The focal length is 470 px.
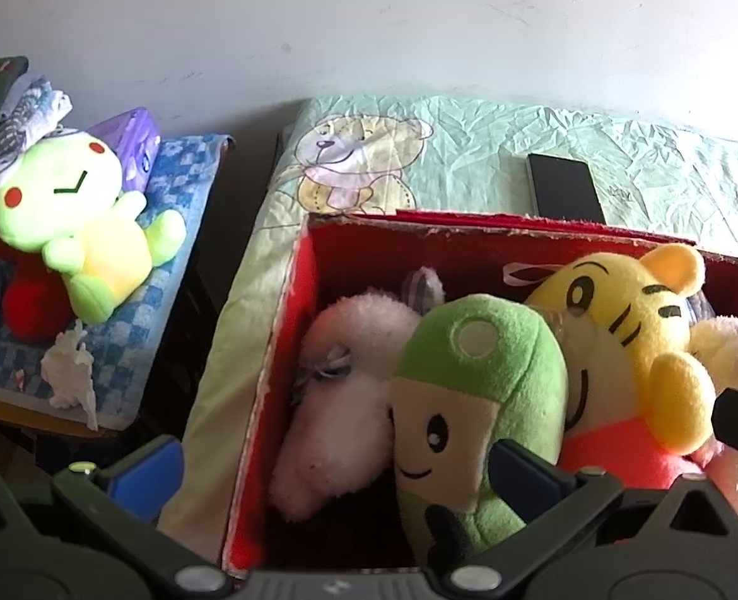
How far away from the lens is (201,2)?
49.2 cm

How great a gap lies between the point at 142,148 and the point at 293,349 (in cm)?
41.7

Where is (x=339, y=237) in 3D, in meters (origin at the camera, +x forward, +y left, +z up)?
(0.259, 0.016, 0.035)

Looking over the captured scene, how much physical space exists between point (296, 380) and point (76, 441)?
0.845 feet

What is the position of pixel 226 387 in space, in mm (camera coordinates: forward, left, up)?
(332, 105, -64)

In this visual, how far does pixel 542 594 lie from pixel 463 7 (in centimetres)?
59.9

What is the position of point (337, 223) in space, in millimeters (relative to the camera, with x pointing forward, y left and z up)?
(248, 17, 41)

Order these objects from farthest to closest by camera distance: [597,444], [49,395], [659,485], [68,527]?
[49,395] → [597,444] → [659,485] → [68,527]

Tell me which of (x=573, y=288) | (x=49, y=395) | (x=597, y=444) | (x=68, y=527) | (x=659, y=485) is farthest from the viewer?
(x=49, y=395)

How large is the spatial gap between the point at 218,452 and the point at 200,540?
6.4cm

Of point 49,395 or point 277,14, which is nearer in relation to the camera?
point 49,395

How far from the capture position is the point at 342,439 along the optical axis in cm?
17.6

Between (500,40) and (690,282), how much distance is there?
0.464 metres

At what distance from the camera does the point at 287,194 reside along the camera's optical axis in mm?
463

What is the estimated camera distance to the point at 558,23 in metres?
0.484

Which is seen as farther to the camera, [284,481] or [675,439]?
[284,481]

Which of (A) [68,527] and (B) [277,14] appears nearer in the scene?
(A) [68,527]

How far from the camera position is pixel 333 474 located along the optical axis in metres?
0.170

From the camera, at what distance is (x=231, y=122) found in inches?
25.27

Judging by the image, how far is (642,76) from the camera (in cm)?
51.5

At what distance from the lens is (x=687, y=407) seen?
0.150 m

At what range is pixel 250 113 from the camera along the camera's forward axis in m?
0.629
